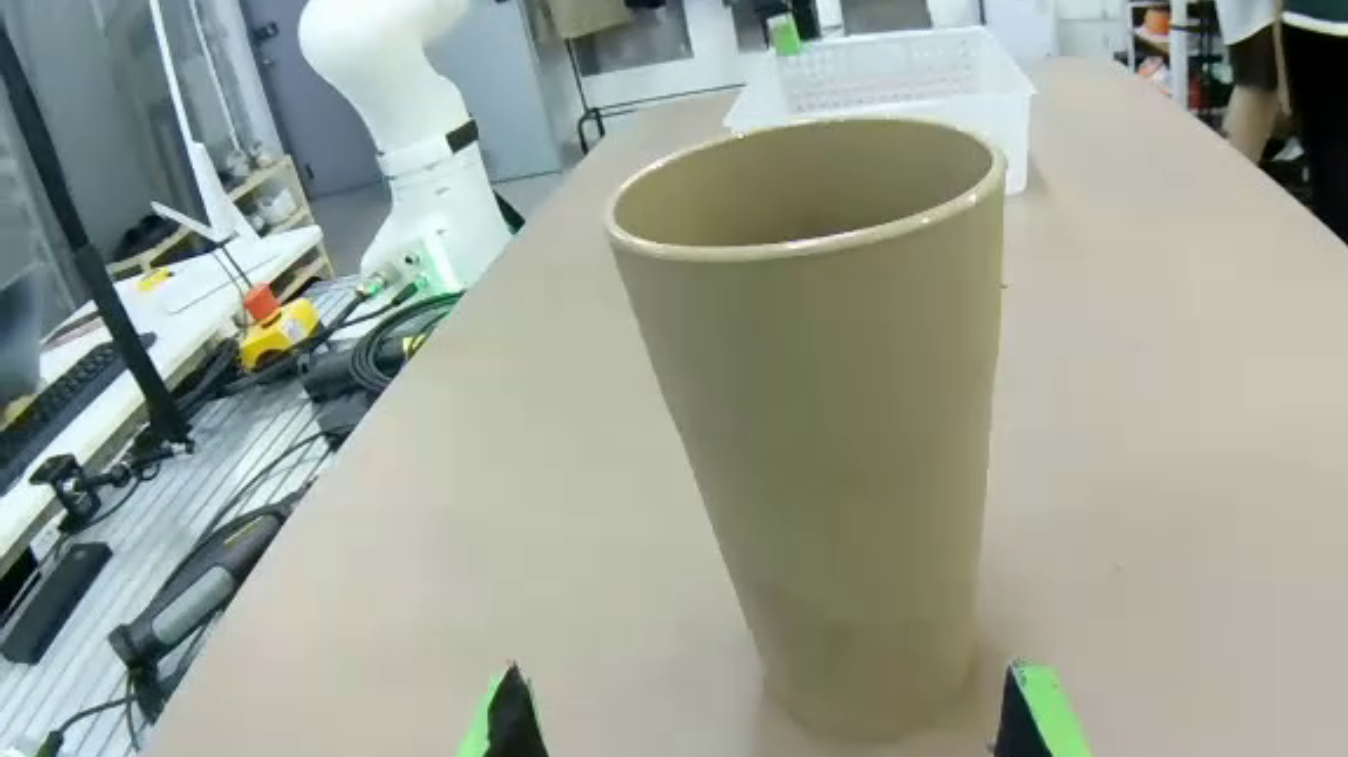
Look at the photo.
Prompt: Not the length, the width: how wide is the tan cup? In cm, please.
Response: 7.1 centimetres.

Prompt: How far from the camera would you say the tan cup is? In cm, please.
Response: 14.3 centimetres.

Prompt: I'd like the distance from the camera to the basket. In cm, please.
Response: 77.1 centimetres.

